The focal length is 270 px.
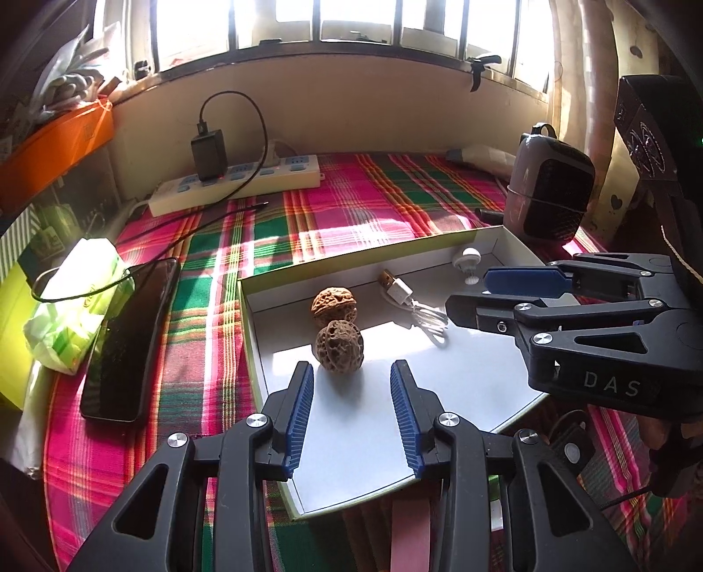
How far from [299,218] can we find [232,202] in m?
0.116

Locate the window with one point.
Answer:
(343, 22)

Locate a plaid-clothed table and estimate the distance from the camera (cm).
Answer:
[351,211], 29.8 cm

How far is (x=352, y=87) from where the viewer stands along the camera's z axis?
363 mm

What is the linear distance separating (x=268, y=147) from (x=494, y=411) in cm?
39.0

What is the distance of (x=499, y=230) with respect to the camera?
233mm

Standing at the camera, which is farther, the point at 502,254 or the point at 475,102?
the point at 475,102

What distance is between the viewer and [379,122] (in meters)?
0.421

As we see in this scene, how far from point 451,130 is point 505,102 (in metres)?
0.168

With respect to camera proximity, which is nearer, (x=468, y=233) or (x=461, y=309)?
(x=461, y=309)

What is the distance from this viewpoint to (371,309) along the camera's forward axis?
0.201m

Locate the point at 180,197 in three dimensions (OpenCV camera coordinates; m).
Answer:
(-0.237, -0.141, 0.303)

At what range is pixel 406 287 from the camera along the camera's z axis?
19.4cm

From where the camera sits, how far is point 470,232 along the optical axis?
0.724 feet

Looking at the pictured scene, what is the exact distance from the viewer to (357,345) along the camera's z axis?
0.155 metres

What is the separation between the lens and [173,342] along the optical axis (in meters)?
0.177

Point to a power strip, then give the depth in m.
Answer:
[237, 185], 0.317 m

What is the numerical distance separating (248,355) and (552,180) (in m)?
0.323

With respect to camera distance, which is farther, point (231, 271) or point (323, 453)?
point (231, 271)

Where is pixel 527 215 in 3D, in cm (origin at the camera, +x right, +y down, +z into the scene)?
(19.8, -9.3, 24.7)
